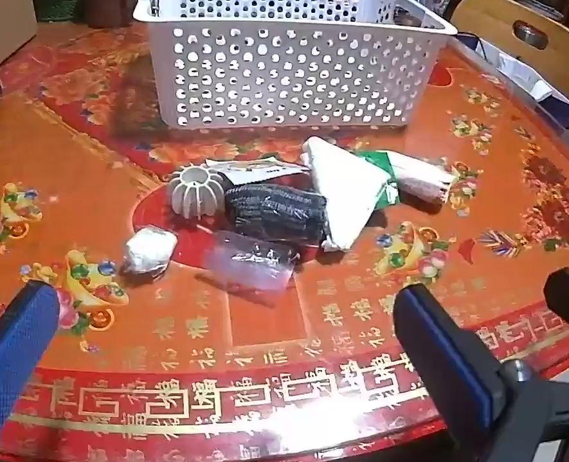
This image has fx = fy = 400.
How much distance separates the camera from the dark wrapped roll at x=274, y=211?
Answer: 25.5 cm
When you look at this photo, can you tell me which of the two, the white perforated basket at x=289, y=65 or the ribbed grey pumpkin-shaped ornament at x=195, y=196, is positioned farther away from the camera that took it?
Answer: The white perforated basket
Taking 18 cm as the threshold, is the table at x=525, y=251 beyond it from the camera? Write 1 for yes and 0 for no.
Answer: 1
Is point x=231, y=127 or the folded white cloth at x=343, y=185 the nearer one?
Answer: The folded white cloth at x=343, y=185
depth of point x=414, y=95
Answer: 37.6 cm
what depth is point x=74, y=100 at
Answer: 39.5 cm
